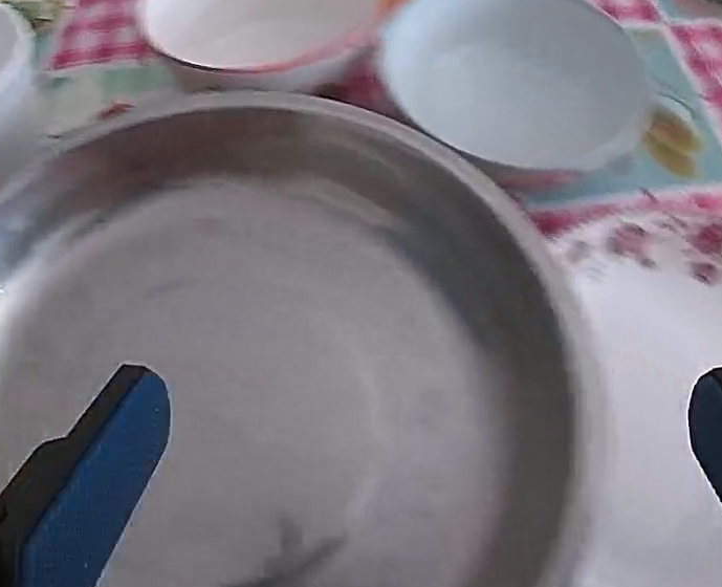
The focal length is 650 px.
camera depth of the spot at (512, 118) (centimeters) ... 27
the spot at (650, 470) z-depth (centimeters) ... 22
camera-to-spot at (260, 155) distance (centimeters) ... 23
